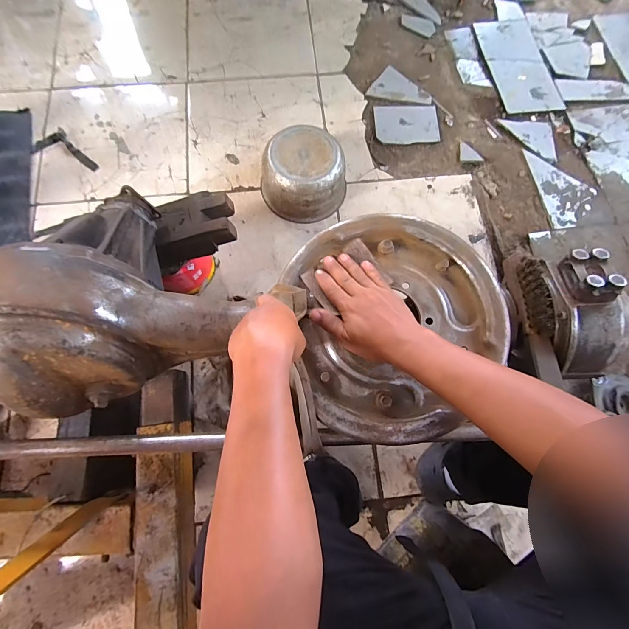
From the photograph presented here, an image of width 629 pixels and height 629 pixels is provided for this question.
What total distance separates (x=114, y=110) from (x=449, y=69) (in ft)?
3.38

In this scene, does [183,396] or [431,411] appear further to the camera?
[183,396]

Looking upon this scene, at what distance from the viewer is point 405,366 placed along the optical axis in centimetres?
34.6

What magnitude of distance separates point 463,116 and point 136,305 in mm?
1059

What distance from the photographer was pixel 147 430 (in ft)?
1.82

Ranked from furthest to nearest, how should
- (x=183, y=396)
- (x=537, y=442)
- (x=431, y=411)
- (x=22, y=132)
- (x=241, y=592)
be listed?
(x=22, y=132)
(x=183, y=396)
(x=431, y=411)
(x=537, y=442)
(x=241, y=592)

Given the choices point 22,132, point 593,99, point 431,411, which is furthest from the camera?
point 593,99

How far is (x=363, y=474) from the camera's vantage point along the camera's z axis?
2.293 feet

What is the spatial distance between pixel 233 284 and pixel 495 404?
65.4 centimetres

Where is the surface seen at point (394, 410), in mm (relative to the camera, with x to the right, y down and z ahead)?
(102, 121, 402)

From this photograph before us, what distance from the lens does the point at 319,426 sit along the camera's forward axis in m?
0.39

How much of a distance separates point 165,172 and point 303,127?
401mm

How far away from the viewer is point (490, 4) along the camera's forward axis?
1081mm

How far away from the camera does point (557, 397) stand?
29.1cm

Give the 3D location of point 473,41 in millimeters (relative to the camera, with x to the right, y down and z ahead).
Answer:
(523, -898, 1045)

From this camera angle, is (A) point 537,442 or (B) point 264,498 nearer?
(B) point 264,498

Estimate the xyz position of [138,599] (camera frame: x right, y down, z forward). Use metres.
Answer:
(-0.271, 0.438, 0.488)

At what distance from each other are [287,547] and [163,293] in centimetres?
34.4

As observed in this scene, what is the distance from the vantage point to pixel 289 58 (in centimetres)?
99.9

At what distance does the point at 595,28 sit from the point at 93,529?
1903 mm

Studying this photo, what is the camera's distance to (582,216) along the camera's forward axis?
87.1 cm

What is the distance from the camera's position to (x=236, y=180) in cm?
88.6
